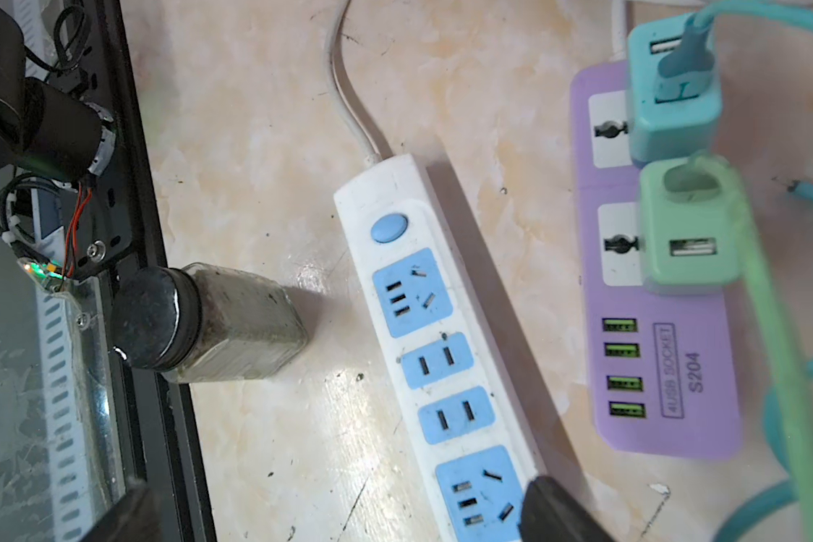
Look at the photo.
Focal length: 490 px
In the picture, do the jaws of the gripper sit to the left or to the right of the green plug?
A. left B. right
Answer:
A.
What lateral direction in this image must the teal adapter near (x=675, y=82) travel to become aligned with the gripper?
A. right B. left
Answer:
B.
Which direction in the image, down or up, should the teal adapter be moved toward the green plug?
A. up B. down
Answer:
B.
